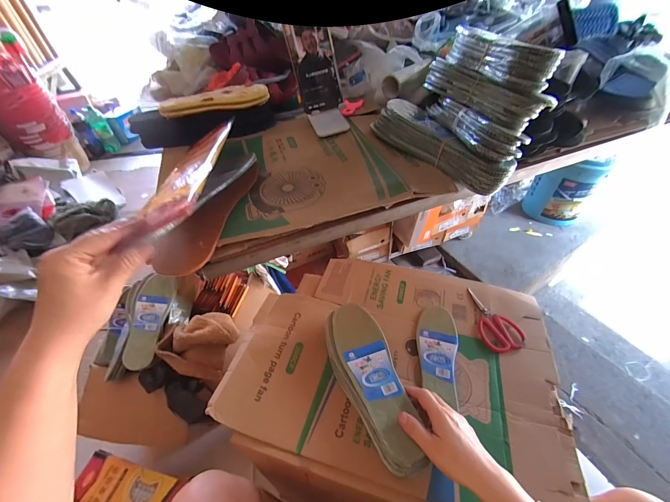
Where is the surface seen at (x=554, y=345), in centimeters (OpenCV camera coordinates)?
(81.2, 34.9, 106.0)

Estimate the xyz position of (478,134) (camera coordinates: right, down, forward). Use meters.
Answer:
(0.189, -0.155, 0.380)

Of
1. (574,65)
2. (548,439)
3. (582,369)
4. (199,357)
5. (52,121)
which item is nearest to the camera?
(548,439)

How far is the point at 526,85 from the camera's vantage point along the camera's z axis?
36.3cm

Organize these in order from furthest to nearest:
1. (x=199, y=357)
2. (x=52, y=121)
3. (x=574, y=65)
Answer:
(x=52, y=121) → (x=199, y=357) → (x=574, y=65)

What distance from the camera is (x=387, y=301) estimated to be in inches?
24.23

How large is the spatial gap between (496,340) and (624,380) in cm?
78.0

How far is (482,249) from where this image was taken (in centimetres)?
136.7

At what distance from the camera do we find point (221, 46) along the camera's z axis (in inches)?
23.65

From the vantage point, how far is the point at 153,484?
71.1cm

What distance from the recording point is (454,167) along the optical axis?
43.3 cm

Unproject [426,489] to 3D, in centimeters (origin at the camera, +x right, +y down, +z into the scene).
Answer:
(12.2, 32.0, 38.4)

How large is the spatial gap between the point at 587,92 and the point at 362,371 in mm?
686

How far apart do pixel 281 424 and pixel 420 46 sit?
0.83 metres

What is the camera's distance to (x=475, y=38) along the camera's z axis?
17.00 inches

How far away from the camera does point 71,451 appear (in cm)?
23.7

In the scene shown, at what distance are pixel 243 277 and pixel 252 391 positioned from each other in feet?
1.61

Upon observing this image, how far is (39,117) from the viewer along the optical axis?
1653 millimetres

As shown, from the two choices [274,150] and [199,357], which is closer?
[274,150]

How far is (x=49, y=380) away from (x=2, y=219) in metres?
1.77

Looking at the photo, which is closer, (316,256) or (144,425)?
(144,425)

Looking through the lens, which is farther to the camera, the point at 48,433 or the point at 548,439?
the point at 548,439

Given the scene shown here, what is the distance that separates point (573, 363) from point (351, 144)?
1.12 meters
